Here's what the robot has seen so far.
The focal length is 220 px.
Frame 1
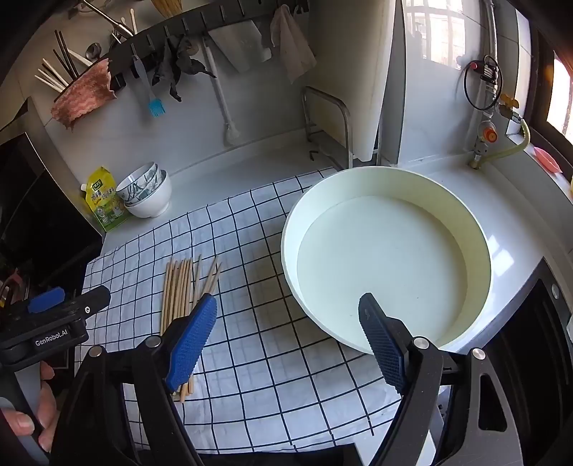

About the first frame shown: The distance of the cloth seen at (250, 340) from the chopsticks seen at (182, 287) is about 155 millimeters.
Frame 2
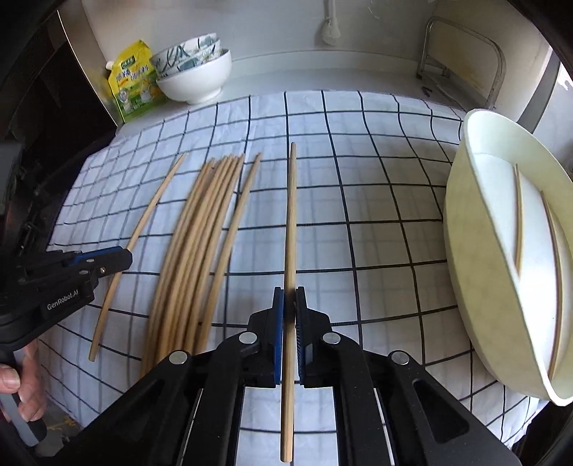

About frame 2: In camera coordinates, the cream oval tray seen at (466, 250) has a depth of 104 millimeters.
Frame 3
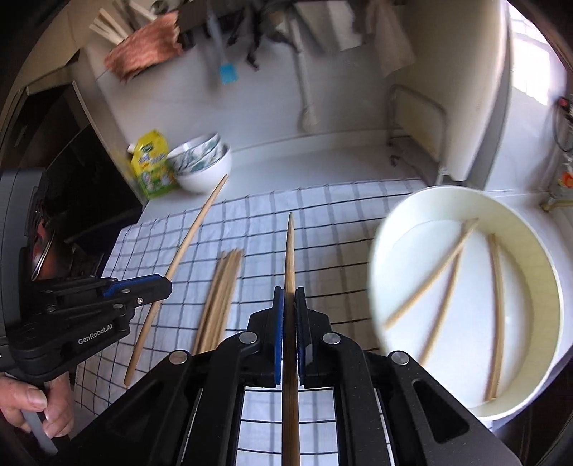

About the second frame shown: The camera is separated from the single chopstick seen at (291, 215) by 151 millimeters.
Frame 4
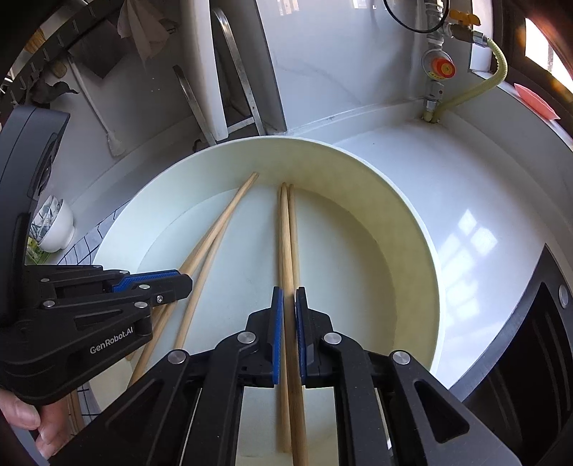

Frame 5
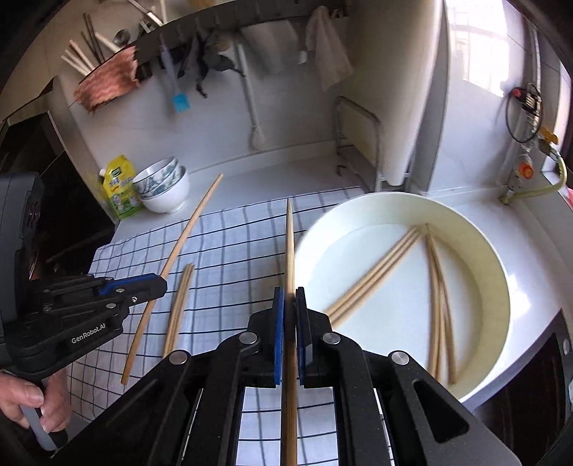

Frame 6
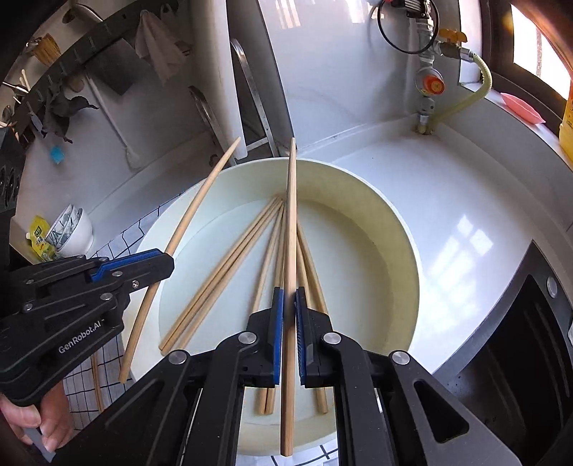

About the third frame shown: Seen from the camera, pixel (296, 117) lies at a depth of 442 millimeters.
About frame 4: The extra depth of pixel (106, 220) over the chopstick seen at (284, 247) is 98 millimeters.
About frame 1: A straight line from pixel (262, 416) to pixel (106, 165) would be 657 millimeters long.
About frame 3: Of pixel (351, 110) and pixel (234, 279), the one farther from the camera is pixel (351, 110).
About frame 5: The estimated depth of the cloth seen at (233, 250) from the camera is 377 millimeters.
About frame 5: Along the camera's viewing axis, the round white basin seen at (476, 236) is 229 millimeters out.
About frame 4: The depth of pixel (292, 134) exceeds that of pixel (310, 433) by 153 millimeters.
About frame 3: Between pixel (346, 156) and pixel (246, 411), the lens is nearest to pixel (246, 411).
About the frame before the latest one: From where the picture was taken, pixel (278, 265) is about 345 millimeters away.
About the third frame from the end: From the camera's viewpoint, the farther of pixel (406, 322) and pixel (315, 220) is pixel (315, 220).
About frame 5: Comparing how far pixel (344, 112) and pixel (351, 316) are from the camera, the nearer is pixel (351, 316).
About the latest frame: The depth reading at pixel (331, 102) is 276 millimeters.
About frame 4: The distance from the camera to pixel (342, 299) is 160 millimeters.
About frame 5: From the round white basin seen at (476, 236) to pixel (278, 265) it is 312 millimeters.
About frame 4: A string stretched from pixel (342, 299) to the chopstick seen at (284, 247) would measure 63 millimeters.
